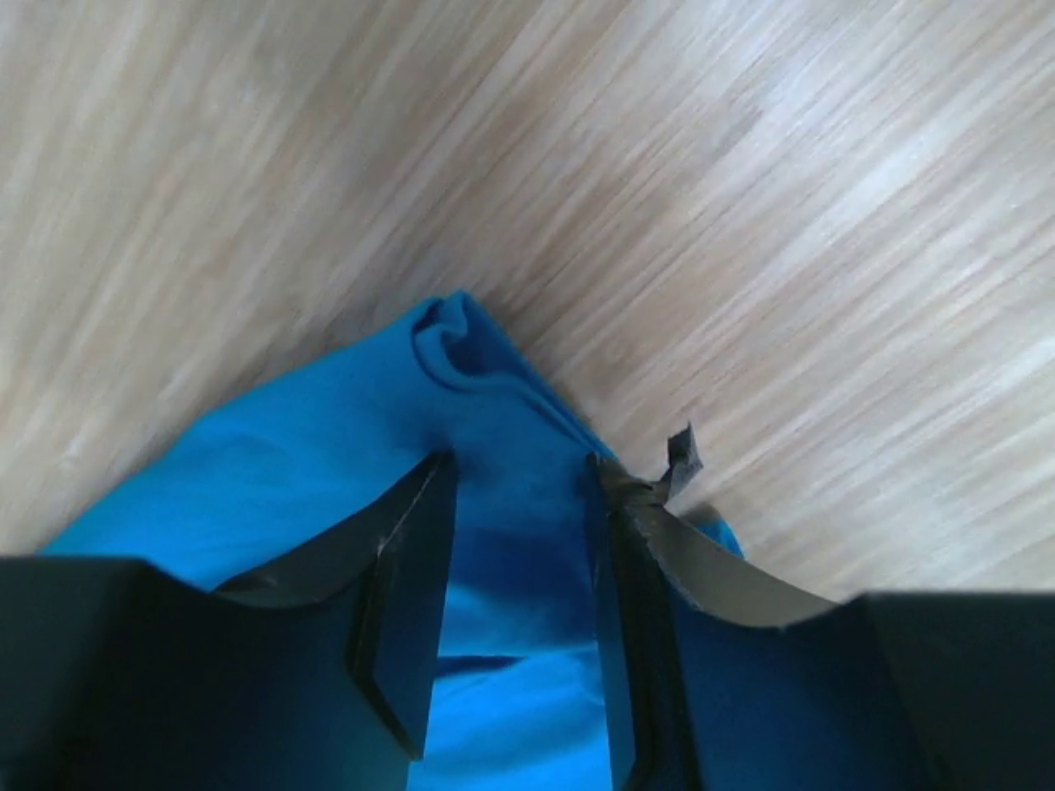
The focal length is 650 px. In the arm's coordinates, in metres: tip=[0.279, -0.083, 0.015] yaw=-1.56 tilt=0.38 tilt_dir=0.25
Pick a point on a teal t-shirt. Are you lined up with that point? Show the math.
Teal t-shirt: at (282, 478)
Spot straight below the gripper: (517, 472)
Gap right in the picture ~ -0.055 m
Gap up in the picture ~ -0.003 m
Picture right, in the arm's axes = (cos(yaw), sin(yaw)) = (cos(-1.56), sin(-1.56)) = (0.011, -1.000)
Picture up, in the arm's axes = (-sin(yaw), cos(yaw)) = (1.000, 0.011)
Move = gap right * picture right + gap up * picture up = -0.055 * (0.011, -1.000) + (-0.003) * (1.000, 0.011) = (-0.004, 0.055) m
Target = tip + move = (0.279, -0.083) + (-0.004, 0.055) = (0.275, -0.028) m
Distance to move = sqrt((-0.004)**2 + 0.055**2) = 0.055 m
Lined up (within 0.02 m)? 0.055 >= 0.02, so no
